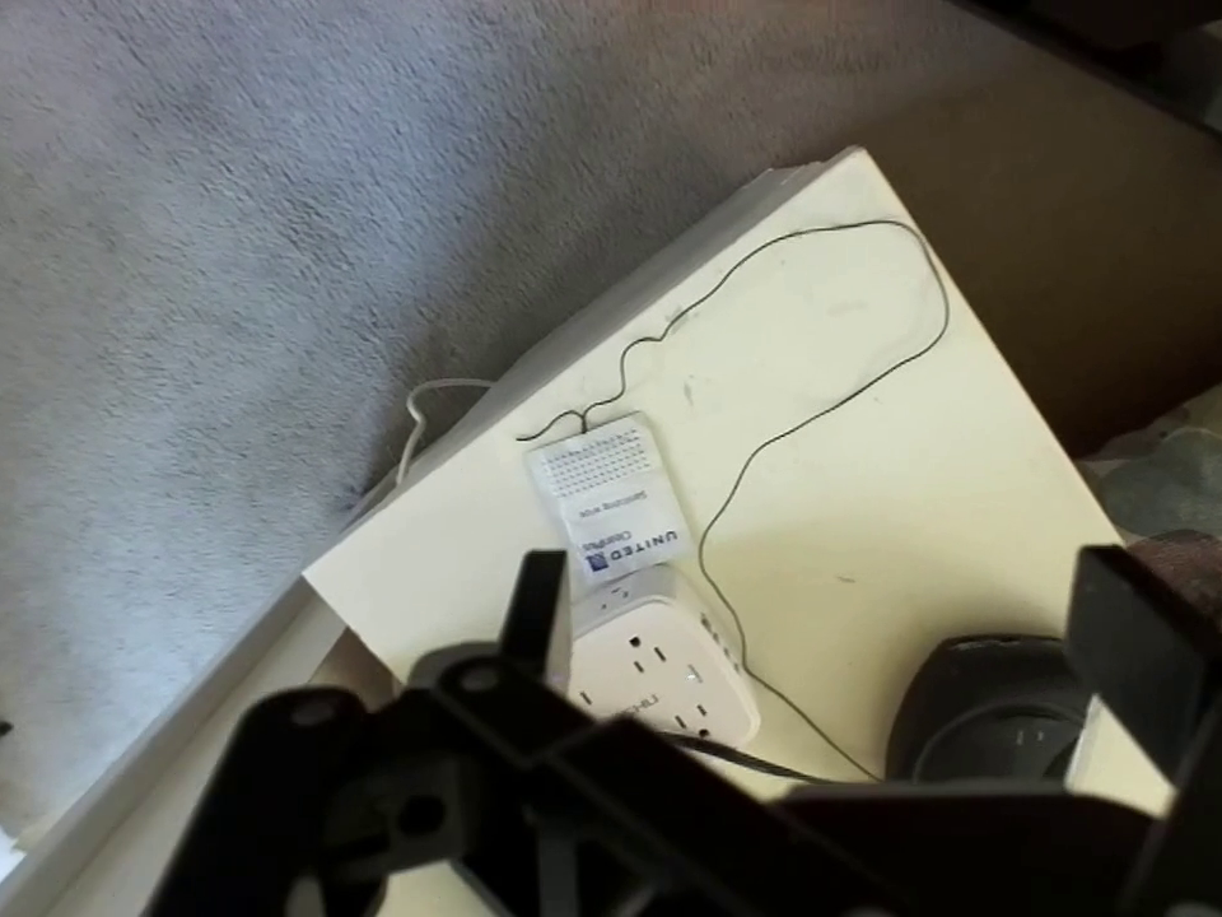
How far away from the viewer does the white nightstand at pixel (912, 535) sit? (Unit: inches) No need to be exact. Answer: about 19in
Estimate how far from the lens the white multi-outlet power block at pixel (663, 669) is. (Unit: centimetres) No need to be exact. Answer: about 46cm
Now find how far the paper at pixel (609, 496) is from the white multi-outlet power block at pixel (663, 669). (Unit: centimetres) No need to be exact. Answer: about 9cm
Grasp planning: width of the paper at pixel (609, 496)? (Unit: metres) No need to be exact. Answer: about 0.06m
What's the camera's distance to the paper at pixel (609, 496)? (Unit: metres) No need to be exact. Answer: about 0.48m
